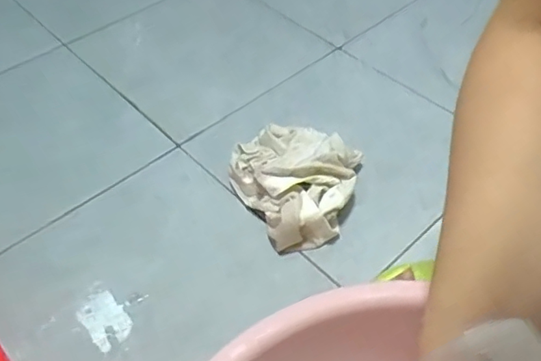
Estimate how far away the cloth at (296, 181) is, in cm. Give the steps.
Edges: (229, 164), (361, 163)
Physical span ≈ 14.8 cm
Span in pixels = sqrt((361 - 229)^2 + (164 - 163)^2) = 132 px
Focal length ≈ 520 px
Distance = focal length * physical span / span in pixels = 520 * 14.8 / 132 = 58.3 cm
